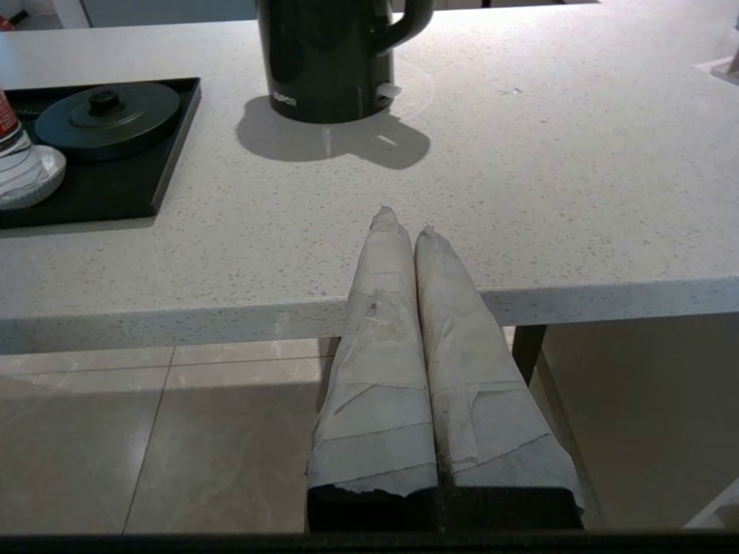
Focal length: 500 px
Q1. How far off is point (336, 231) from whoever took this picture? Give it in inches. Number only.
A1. 14.0

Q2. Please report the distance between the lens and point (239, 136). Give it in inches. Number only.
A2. 17.8

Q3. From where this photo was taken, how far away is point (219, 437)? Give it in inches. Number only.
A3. 43.0

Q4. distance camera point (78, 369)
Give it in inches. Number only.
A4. 48.1

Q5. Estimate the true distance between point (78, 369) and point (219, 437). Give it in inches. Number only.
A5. 17.1

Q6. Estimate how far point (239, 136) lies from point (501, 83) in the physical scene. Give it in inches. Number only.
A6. 10.7

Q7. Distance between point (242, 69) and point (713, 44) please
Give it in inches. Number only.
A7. 21.6

